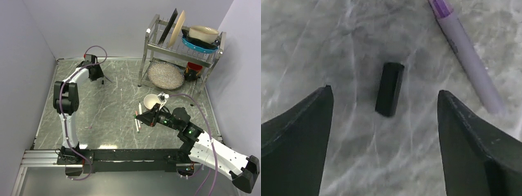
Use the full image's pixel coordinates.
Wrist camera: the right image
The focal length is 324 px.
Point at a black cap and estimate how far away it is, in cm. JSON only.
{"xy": [389, 88], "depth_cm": 18.6}
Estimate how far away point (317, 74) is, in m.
0.178
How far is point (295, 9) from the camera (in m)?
0.165
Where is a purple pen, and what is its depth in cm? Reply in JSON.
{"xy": [461, 44], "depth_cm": 18.8}
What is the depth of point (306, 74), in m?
0.176
